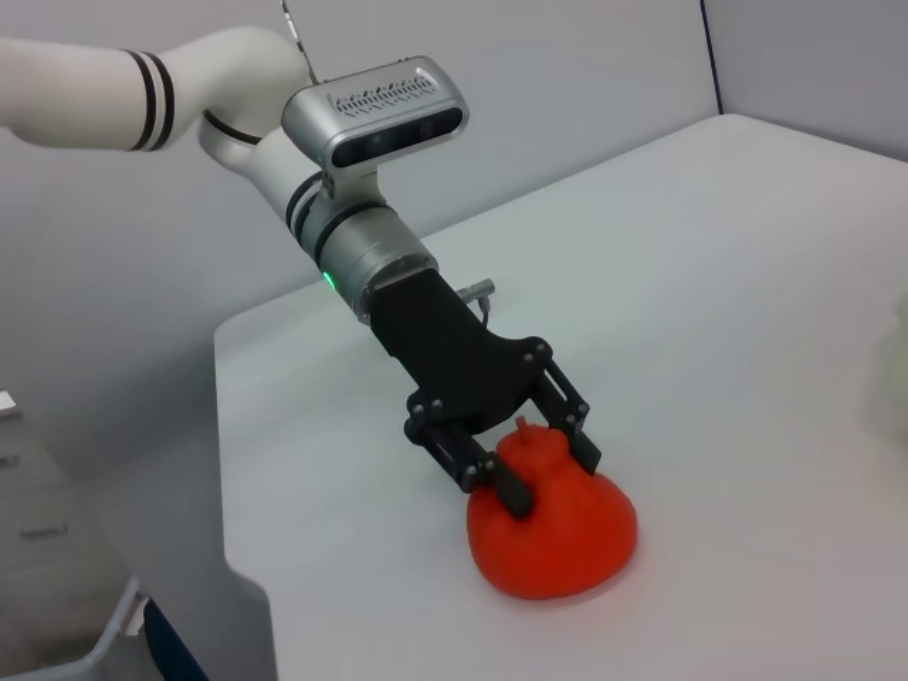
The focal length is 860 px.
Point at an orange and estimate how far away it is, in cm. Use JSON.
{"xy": [562, 531], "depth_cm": 41.5}
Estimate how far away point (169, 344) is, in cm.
86.9
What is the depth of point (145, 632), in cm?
109.4
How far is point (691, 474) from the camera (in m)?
0.474
